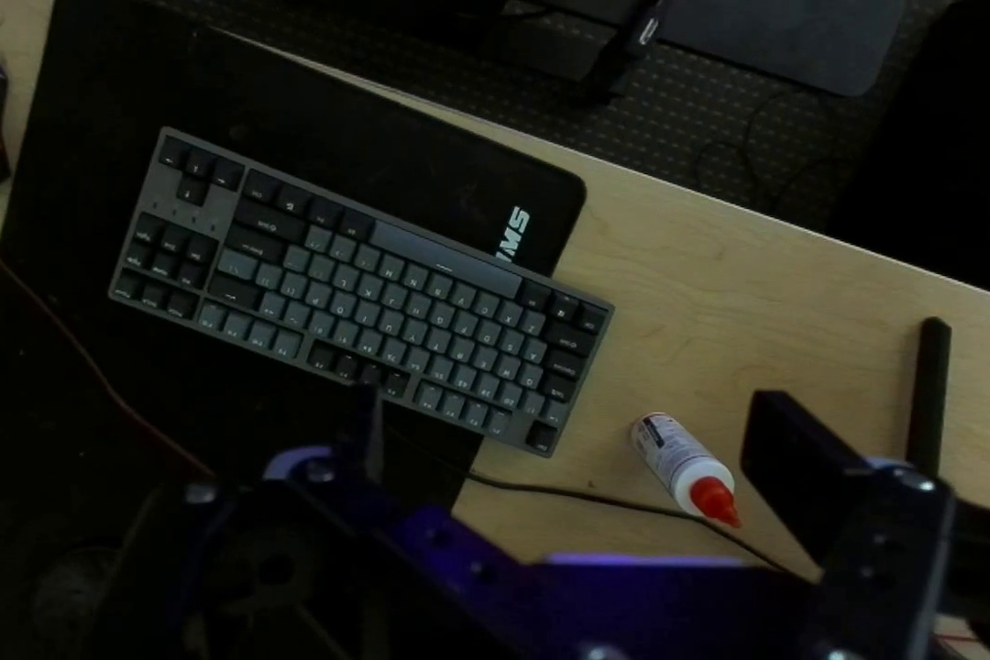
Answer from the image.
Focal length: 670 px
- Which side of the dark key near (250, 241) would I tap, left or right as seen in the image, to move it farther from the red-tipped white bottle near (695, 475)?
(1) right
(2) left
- (1)
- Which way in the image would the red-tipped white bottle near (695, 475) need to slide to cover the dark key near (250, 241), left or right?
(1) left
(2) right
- (1)
